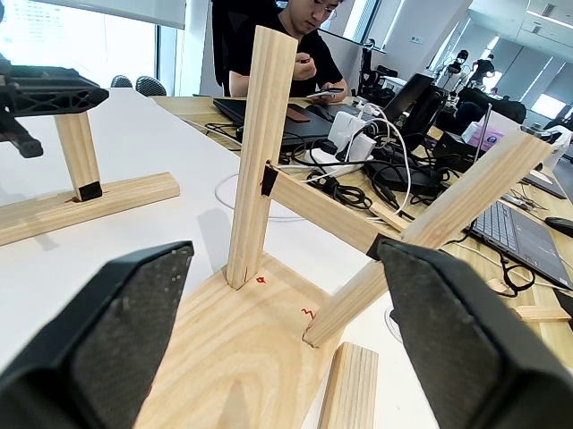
The slim wooden post near x=275, y=48: how wide?
Answer:
It's about 0.030 m across.
Give me a length estimate for the slim wooden post near x=275, y=48.
Answer:
Roughly 0.204 m.
Depth reading at the slim wooden post near x=275, y=48?
Answer:
Close to 0.179 m.
